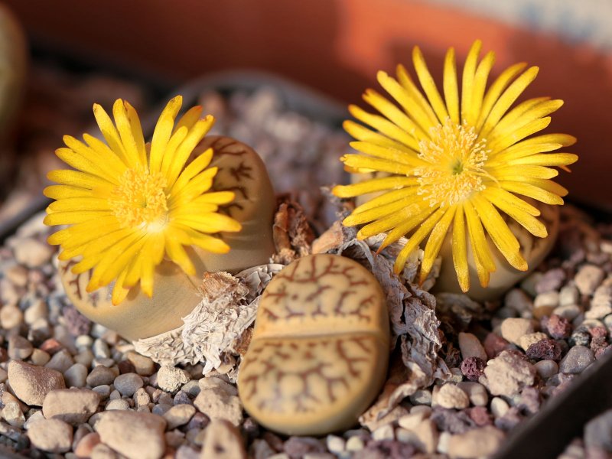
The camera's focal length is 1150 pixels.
**Determine the length of the yellow petal @ (374, 186). Use centimeters. Round it.**
1 centimetre

**Can you tell how far the small pebble @ (33, 382) is from the camera?
A: 16 centimetres
B: 31 centimetres**
A

**Compute the real length of the tan lithops body @ (170, 274).
A: 13 centimetres
B: 6 centimetres
C: 3 centimetres
D: 28 centimetres**
C

**What's the range from the camera to the yellow petal @ (374, 186)?
A: 8 centimetres
B: 15 centimetres
C: 29 centimetres**
B

